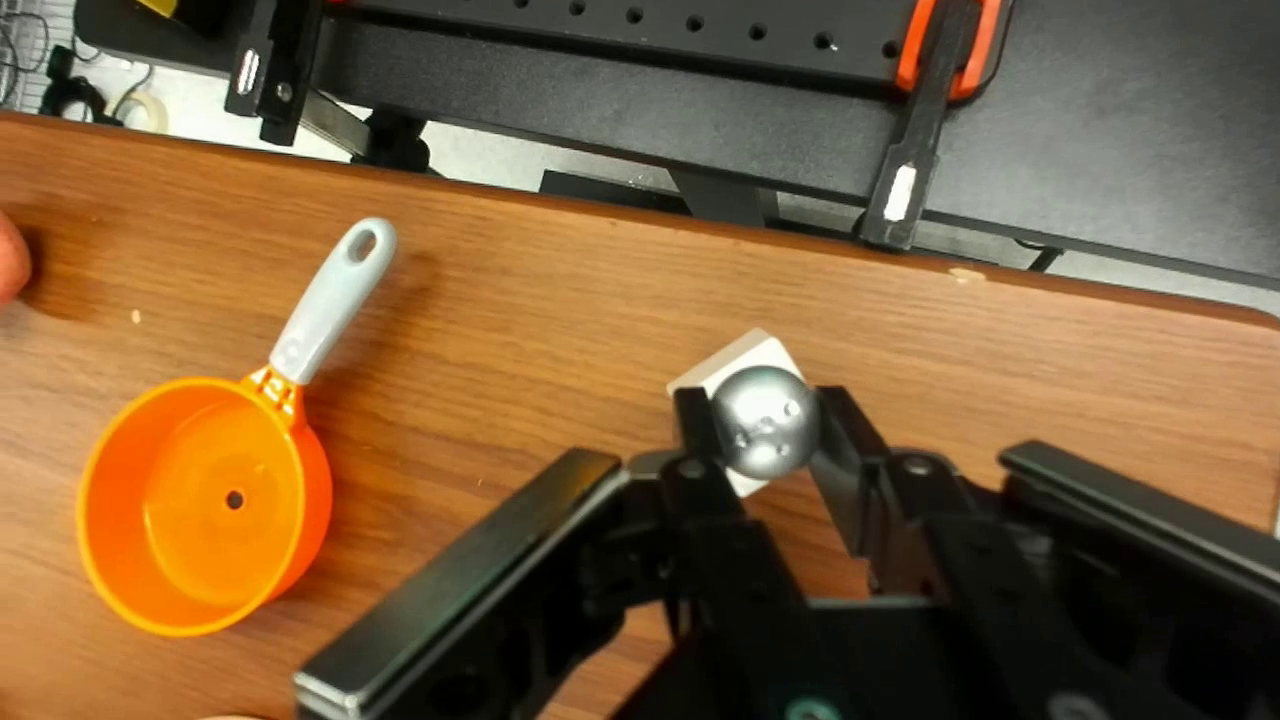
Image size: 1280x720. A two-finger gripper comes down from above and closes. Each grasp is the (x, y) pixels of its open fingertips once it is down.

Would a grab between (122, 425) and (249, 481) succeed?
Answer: Yes

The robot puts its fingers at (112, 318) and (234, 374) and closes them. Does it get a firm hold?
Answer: No

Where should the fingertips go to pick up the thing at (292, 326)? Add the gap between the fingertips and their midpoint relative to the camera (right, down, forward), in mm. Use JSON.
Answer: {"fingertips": [[296, 484], [362, 510]], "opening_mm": 29, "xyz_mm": [-115, 51, 273]}

